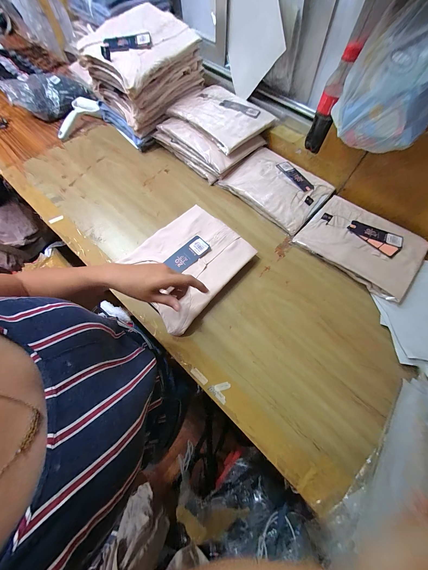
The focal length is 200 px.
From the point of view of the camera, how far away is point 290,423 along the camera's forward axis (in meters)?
0.358

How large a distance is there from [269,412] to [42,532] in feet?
1.060

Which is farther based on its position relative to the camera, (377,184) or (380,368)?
(377,184)

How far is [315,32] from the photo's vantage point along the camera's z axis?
17.53 inches

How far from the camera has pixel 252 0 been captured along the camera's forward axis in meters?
0.523

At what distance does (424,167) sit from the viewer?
43.4 cm

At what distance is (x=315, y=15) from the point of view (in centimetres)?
42.7

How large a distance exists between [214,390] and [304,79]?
77.7cm

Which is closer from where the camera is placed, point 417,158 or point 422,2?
point 422,2

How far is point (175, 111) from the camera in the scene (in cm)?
59.0

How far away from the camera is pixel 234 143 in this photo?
542 mm

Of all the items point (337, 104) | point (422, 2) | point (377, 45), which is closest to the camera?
point (422, 2)

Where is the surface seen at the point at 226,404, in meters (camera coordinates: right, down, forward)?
(0.022, 0.219, 0.372)

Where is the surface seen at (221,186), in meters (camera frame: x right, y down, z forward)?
(0.020, -0.277, 0.569)

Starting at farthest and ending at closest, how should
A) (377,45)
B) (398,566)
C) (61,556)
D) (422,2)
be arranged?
(377,45) → (422,2) → (398,566) → (61,556)

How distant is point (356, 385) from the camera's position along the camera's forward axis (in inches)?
15.06

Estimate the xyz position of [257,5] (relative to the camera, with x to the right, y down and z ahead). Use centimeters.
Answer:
(11.6, -74.3, 53.7)

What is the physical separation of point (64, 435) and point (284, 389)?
0.342 meters

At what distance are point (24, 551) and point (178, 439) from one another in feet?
3.754

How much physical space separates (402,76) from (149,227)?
0.523m

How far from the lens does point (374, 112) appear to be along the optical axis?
35.1 centimetres

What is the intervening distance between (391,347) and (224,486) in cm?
59.0

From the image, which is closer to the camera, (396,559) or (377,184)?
(396,559)
